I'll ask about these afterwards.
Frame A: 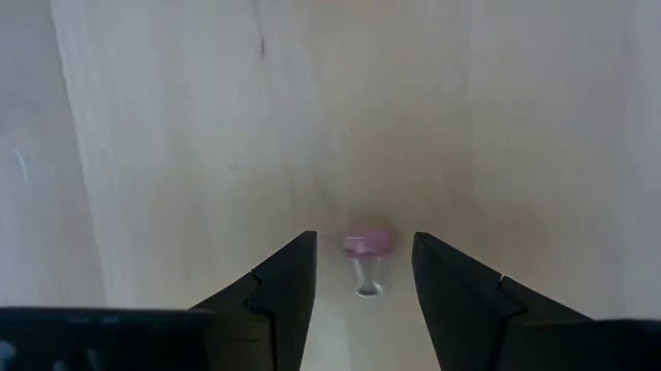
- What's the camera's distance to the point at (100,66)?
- 12.3 centimetres.
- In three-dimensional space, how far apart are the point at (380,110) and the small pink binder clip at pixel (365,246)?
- 4.8 centimetres.
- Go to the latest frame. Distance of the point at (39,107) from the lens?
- 12.7 centimetres.
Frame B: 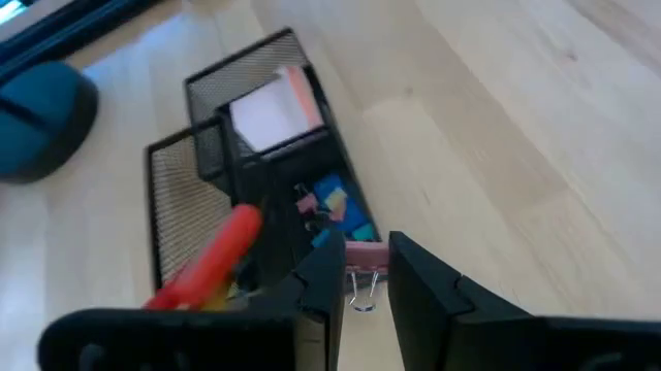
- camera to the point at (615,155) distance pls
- 22.2 centimetres.
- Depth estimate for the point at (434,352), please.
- 6.4 centimetres.
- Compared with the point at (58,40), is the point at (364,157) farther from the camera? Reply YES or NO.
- NO.
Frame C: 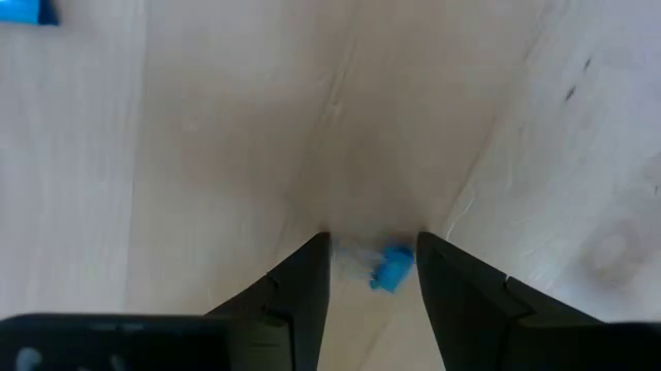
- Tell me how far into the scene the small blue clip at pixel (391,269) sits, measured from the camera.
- 11.5 centimetres.
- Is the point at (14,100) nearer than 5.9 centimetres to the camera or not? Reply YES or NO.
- NO.
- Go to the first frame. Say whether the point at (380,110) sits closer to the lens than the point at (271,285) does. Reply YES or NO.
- NO.
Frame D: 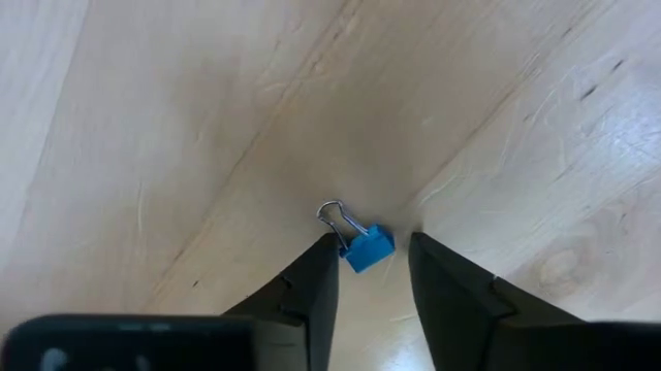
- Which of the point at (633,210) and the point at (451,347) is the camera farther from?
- The point at (633,210).
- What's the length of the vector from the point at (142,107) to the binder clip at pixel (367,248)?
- 7.4 centimetres.
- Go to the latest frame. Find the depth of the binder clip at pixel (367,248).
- 10.2 centimetres.
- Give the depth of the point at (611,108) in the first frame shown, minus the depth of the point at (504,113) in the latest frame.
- 2.3 centimetres.
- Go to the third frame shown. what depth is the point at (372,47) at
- 8.7 centimetres.
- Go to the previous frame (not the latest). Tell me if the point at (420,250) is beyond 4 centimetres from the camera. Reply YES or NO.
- YES.
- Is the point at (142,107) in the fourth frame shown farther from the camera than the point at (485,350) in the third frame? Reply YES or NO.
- YES.
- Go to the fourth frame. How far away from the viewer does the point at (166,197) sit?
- 10.1 centimetres.
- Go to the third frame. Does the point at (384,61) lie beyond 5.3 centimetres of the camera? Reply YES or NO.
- YES.
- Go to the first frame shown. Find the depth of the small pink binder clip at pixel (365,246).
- 12.1 centimetres.
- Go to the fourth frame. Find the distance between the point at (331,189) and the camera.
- 9.8 centimetres.
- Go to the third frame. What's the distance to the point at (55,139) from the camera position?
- 9.6 centimetres.
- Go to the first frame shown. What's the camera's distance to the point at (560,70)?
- 10.8 centimetres.
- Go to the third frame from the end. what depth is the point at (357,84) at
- 29.9 centimetres.
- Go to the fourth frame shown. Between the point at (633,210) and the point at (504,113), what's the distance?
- 5.5 centimetres.
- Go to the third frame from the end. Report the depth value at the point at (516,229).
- 22.2 centimetres.
